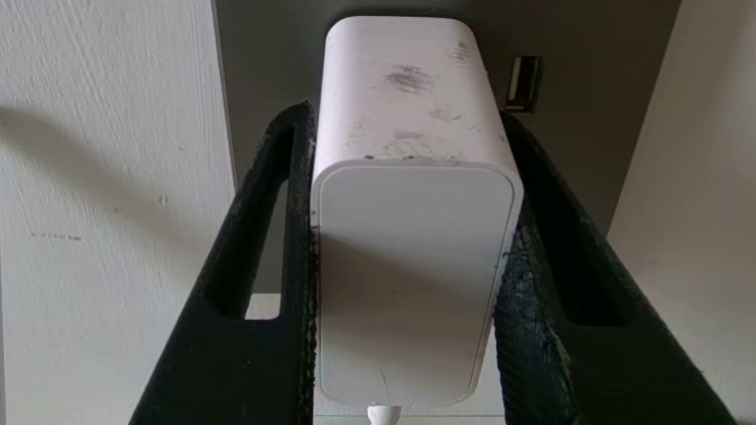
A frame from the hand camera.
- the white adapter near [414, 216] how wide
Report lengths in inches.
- about 1.2 inches
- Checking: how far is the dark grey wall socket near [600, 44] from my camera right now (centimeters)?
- about 12.5 centimeters
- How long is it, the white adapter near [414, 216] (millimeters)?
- about 73 millimeters
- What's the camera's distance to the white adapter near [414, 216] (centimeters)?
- about 9.5 centimeters
